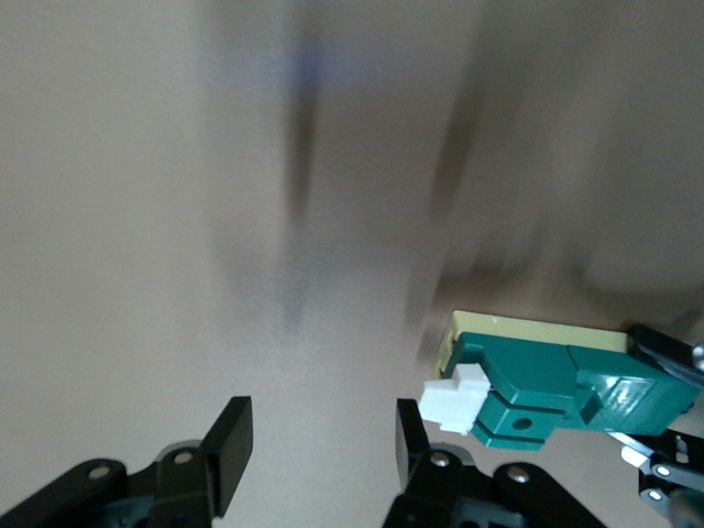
Input: Which horizontal and vertical shift centers the end effector on the load switch located at column 561, row 385, in inches? Roughly is fine.
Output: 4 in right; 0 in up
